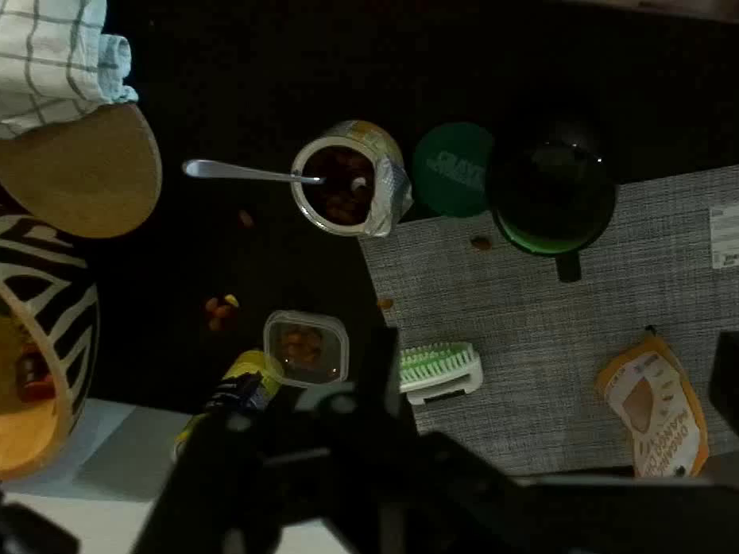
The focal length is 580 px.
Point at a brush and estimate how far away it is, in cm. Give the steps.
Location: (446, 372)
Edge pixels: (434, 343), (444, 396)
Span in the image = sqrt((444 - 434)**2 + (396 - 343)**2) = 54 px
Actual span ~ 5.9 cm
Depth = focal length * actual span / span in the image = 580 * 5.9 / 54 = 63.4 cm
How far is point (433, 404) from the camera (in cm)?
65.7
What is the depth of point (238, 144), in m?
0.542
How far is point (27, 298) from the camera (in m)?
0.478
